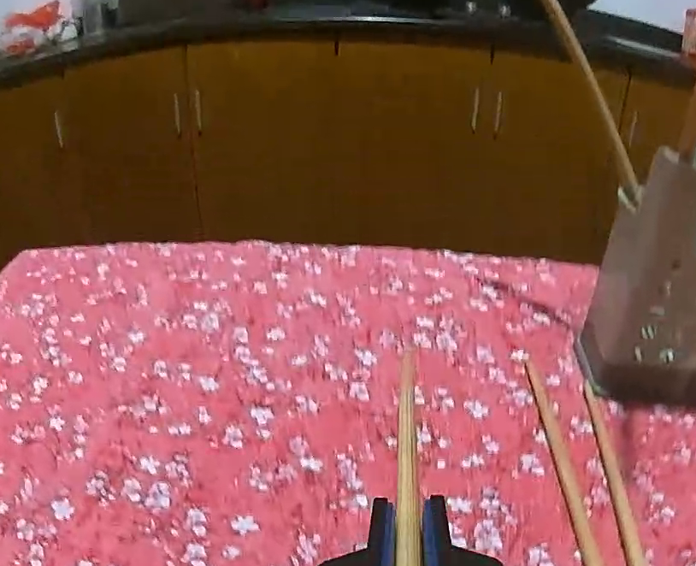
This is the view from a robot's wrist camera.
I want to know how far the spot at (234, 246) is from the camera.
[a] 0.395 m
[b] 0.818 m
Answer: a
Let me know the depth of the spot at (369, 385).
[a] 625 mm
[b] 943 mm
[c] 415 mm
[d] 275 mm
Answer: d
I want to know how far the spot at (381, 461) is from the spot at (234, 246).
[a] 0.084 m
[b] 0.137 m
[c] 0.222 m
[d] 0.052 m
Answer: c
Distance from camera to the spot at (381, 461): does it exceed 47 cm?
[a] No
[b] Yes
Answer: a
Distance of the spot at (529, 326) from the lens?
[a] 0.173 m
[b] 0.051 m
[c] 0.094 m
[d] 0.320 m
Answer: d
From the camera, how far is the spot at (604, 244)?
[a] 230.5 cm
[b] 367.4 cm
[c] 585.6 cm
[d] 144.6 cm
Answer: d
